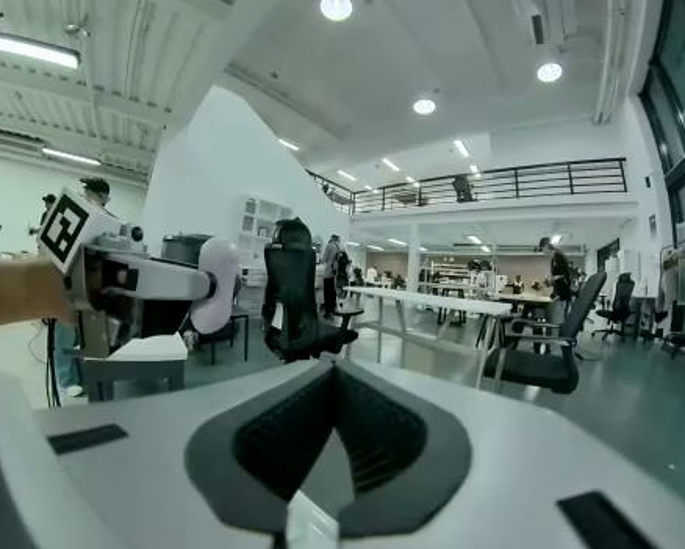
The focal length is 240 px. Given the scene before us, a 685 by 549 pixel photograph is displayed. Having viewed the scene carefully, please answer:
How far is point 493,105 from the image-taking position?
15.009 ft

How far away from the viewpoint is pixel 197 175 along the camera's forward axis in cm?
271.4

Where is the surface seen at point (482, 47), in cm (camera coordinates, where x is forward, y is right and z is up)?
(316.7, 302.4, 465.0)

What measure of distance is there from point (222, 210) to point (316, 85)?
4.68m

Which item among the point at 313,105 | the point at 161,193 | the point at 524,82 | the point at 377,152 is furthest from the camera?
the point at 377,152

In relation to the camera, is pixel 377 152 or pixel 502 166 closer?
pixel 502 166

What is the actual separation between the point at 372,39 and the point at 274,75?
2.76 m

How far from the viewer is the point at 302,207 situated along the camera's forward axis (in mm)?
4443

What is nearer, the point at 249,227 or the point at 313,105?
the point at 249,227

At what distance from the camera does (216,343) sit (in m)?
2.16

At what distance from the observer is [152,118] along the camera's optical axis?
6.609 feet

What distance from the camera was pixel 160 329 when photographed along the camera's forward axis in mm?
212

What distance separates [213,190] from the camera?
2.96 meters

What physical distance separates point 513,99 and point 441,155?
9.987ft

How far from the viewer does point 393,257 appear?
7.99 m

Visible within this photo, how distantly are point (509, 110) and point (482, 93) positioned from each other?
2.716 feet

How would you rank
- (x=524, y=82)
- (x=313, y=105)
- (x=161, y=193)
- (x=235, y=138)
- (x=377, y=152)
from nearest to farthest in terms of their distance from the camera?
(x=161, y=193), (x=235, y=138), (x=524, y=82), (x=313, y=105), (x=377, y=152)

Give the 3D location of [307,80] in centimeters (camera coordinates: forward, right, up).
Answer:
(491.0, -91.9, 506.1)

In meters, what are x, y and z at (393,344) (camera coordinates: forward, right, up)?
(2.924, 0.639, -0.896)

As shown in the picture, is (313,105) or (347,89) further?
(313,105)

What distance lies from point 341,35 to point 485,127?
13.989ft

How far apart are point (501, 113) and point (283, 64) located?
224.44 inches

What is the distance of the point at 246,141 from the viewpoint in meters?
3.29
